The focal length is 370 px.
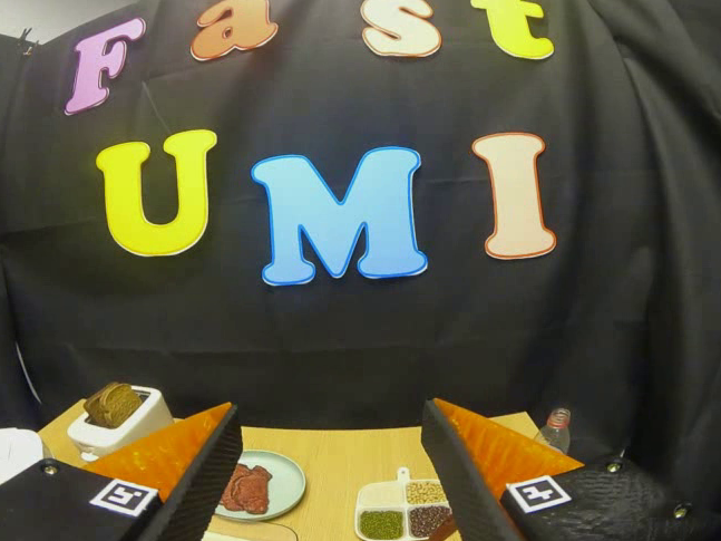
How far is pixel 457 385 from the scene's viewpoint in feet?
2.48

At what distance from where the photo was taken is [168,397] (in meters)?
0.76

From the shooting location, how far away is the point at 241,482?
49.4cm

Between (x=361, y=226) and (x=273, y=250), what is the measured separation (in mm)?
186

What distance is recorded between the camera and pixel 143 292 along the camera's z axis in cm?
71.6

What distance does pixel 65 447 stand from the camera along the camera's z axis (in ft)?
1.64

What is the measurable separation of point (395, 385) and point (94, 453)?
0.63 meters

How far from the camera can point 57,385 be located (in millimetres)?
749

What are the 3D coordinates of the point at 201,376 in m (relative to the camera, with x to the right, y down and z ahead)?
(-0.371, 0.290, 0.752)

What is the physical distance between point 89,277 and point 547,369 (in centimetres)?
115.5

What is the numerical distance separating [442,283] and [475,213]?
6.94 inches

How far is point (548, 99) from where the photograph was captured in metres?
0.66

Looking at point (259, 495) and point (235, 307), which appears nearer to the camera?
point (259, 495)

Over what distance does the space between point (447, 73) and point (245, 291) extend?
69.7 cm

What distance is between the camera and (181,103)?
65.3 cm

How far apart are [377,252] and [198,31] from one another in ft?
2.48

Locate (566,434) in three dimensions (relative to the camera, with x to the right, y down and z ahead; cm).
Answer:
(28.5, 25.3, 37.8)

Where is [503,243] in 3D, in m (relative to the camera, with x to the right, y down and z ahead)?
(0.300, -0.061, 0.705)

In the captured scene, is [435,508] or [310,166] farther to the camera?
[310,166]

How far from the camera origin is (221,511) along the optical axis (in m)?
0.42

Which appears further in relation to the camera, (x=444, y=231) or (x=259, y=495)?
(x=444, y=231)
